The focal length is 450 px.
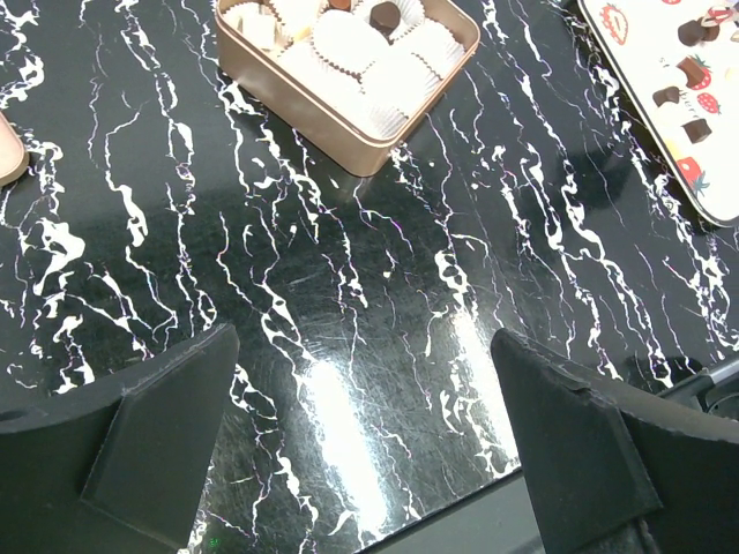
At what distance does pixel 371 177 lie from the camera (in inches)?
16.53

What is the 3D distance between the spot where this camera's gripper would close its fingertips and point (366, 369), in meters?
0.230

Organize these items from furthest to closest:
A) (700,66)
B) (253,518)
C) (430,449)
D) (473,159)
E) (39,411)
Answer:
(700,66)
(473,159)
(430,449)
(253,518)
(39,411)

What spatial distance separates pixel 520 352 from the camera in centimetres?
12.9

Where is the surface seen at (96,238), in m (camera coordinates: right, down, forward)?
(-0.210, -0.033, 0.341)

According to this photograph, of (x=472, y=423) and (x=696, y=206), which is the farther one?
(x=696, y=206)

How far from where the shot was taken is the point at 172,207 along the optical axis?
36.3 cm

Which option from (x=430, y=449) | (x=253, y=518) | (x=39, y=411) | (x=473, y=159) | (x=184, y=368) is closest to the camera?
(x=39, y=411)

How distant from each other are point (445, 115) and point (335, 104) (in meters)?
0.127

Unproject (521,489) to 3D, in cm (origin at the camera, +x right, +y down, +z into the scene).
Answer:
(12.7, 17.7, 37.8)

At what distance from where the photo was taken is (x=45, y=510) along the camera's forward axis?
6.3 cm

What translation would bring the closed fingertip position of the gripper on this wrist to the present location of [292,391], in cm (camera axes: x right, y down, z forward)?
(-6.0, 6.7, 20.3)

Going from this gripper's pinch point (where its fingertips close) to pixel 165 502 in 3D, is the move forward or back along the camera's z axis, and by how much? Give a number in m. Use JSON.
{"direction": "back", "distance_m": 0.052}

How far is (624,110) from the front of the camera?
0.540m

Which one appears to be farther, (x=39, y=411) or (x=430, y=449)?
(x=430, y=449)

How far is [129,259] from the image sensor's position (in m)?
0.344

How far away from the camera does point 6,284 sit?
31.7 cm

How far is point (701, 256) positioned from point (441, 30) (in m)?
0.388

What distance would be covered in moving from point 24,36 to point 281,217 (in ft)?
0.834

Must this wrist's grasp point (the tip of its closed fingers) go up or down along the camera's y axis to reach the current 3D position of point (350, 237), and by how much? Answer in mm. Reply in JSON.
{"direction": "up", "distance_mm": 58}

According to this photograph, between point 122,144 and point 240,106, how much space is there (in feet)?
0.342

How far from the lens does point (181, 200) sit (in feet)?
1.201

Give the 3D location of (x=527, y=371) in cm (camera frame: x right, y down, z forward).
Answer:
(4.3, 2.5, 12.3)

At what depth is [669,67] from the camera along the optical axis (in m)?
0.579

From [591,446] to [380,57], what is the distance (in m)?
0.412

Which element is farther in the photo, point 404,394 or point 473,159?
point 473,159
